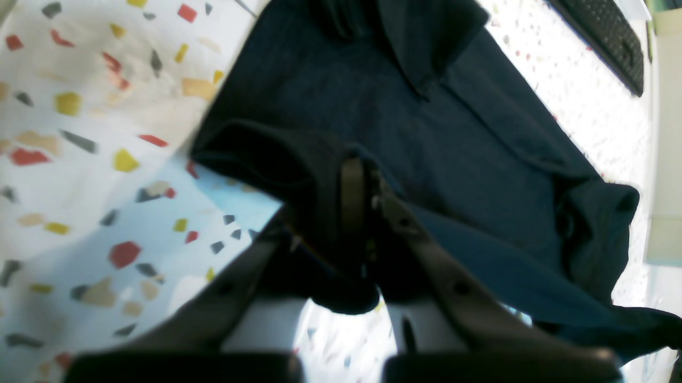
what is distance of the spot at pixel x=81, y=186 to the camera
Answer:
6.0 inches.
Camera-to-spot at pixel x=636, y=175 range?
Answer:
23.5 inches.
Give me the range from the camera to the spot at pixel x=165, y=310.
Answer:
6.7 inches.
